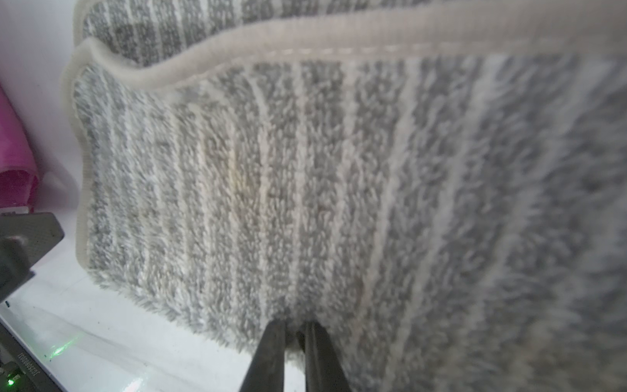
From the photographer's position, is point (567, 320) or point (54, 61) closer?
point (567, 320)

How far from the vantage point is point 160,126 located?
8.7 cm

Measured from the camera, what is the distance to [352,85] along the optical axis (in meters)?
0.064

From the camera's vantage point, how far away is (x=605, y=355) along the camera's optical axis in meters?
0.067

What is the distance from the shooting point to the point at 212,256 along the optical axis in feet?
0.329

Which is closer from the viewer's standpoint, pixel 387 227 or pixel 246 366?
pixel 387 227

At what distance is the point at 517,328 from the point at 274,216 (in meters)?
0.073

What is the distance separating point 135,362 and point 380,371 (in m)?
0.159

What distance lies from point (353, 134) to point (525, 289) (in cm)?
5.7

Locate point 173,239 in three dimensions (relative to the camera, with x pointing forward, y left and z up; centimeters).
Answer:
(10.5, 5.9, -1.7)

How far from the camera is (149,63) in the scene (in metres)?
0.085

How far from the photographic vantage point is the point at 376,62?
6.1cm

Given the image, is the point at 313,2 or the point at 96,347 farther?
the point at 96,347

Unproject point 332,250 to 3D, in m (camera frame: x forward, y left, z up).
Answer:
(0.083, -0.006, -0.016)

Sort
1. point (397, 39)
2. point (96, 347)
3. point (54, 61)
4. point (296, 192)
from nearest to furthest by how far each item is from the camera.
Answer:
point (397, 39) → point (296, 192) → point (54, 61) → point (96, 347)

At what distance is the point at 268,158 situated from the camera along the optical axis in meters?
0.079

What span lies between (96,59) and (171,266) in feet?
0.265

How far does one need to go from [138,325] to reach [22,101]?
0.135m

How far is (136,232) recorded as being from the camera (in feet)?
0.366

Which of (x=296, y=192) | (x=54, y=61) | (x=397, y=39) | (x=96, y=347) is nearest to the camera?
(x=397, y=39)

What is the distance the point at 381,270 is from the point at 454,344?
1.10 inches

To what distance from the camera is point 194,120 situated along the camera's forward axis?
82mm

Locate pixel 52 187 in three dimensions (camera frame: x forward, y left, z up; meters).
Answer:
(0.146, 0.157, 0.005)
